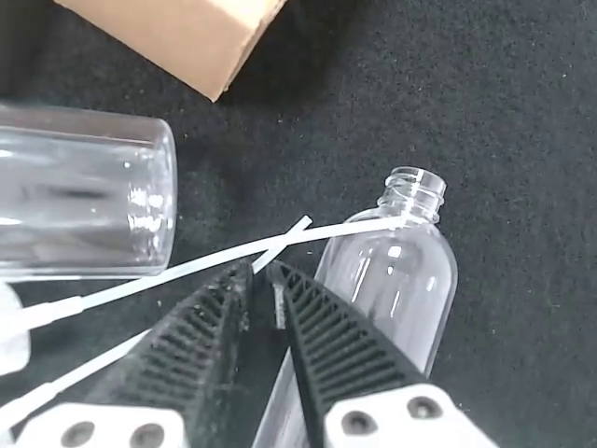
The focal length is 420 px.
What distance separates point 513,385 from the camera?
172mm

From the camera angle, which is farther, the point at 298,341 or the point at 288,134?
the point at 288,134

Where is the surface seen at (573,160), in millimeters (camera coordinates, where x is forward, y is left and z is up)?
(187, -124, 27)

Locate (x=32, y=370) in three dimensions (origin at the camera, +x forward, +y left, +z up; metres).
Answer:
(0.128, 0.079, -0.045)

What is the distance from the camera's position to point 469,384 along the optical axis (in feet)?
0.55

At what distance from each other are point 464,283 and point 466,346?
0.081 ft

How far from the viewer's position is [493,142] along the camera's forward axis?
0.576 feet

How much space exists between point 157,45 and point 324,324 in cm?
9.9

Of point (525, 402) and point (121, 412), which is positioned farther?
point (525, 402)

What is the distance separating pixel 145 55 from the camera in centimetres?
14.2

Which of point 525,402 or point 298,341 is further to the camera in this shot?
point 525,402

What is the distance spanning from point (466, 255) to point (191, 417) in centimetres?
12.8

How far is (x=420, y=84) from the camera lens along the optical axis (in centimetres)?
16.7

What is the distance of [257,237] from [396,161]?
0.06m

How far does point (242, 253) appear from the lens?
0.482 feet

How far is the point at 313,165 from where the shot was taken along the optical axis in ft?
0.51

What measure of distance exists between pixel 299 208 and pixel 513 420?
12.2 cm

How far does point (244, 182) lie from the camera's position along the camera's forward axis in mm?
150

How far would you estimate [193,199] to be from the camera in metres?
0.14

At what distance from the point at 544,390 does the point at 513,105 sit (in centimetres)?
11.9

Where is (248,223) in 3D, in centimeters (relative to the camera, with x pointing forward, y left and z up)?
(14.9, 1.5, -0.1)
